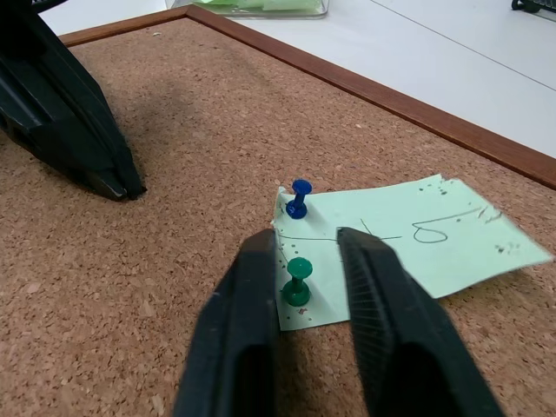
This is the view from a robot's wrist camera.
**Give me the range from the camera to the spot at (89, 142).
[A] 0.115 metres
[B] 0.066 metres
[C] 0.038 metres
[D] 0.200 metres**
A

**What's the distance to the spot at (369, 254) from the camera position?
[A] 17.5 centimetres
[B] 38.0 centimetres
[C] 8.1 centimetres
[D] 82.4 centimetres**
C

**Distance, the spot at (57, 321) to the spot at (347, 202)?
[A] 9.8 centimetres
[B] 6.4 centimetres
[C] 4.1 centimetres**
A

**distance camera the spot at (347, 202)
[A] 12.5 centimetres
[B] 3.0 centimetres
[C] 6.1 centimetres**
A

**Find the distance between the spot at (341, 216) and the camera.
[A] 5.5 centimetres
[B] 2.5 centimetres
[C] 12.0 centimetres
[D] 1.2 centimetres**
C

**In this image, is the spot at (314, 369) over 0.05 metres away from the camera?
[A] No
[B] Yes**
B

